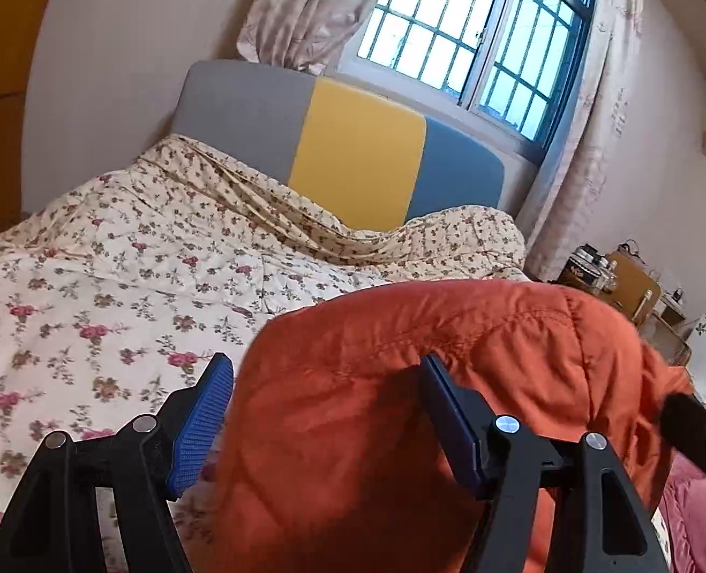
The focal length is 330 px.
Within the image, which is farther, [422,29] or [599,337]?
[422,29]

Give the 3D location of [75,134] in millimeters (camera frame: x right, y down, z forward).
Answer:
(-1143, -634, 908)

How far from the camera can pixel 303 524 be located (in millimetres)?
87

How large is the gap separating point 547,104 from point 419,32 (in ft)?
2.690

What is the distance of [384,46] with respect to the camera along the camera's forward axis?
1.188m

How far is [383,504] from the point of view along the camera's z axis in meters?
0.089

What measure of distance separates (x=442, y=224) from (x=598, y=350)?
989 millimetres

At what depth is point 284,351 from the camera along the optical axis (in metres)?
0.136

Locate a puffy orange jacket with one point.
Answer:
(434, 346)

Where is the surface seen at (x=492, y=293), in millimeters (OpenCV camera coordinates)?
(57, 3, 128)

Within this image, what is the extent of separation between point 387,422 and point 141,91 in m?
1.377

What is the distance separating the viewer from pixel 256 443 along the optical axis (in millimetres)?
108

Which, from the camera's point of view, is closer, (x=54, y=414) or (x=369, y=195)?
(x=54, y=414)

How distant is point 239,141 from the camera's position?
0.815 m

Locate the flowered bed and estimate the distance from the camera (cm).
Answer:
(58, 320), 24.1 cm

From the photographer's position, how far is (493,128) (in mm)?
1291

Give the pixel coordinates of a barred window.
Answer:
(477, 25)

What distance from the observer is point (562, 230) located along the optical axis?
1244mm

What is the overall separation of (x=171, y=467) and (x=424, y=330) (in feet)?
0.318

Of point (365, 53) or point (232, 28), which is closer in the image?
point (232, 28)
